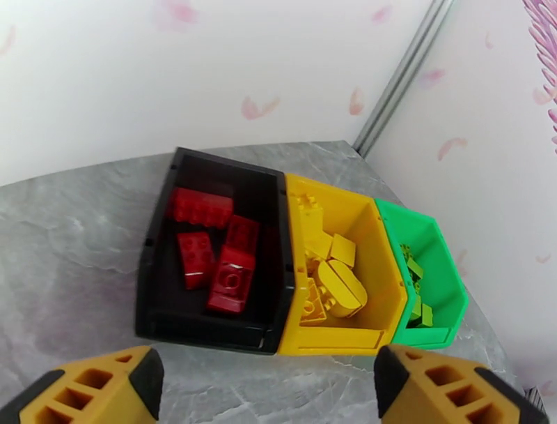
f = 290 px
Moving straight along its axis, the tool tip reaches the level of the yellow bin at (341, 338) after eleven centimetres.
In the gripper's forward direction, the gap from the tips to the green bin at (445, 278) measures twenty centimetres.
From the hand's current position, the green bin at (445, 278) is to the right.
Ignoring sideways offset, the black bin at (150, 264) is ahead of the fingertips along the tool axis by ten centimetres.
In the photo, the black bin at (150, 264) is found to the left of the gripper.
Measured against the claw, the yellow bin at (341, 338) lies right.
